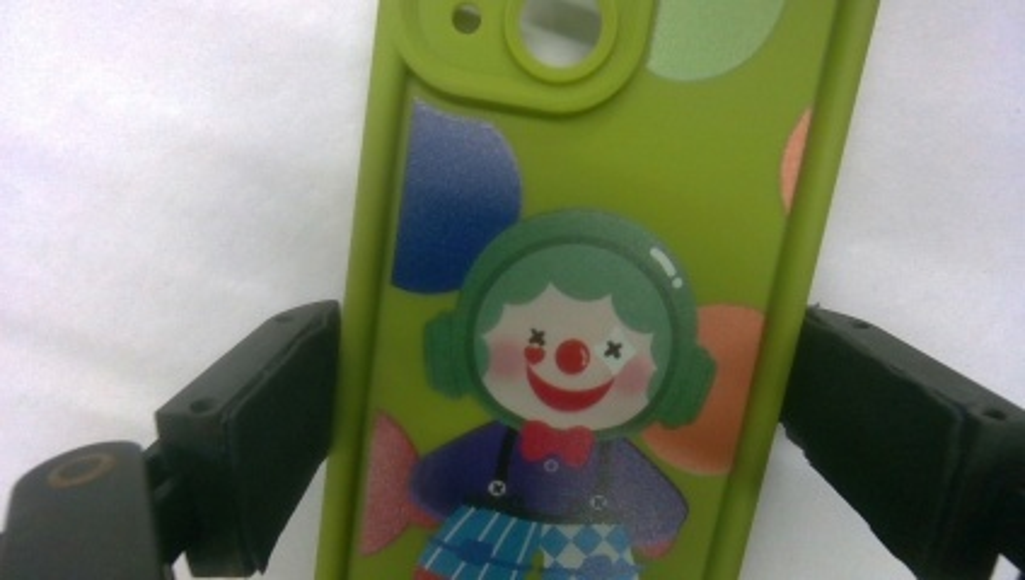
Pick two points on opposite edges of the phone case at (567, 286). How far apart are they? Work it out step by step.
True span ≈ 6.7 cm
Opposite edges: (351, 264), (800, 310)
Span in the image = sqrt((800 - 351)^2 + (310 - 264)^2) = 451 px
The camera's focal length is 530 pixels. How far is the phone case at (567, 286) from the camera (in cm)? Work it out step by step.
Distance from the camera = focal length * true span / span in the image = 530 * 6.7 / 451 = 7.9 cm
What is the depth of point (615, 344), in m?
0.084
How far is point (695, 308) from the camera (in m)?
0.090
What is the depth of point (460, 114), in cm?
7.3
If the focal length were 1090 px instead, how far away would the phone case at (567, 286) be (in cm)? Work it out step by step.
Distance from the camera = focal length * true span / span in the image = 1090 * 6.7 / 451 = 16.2 cm
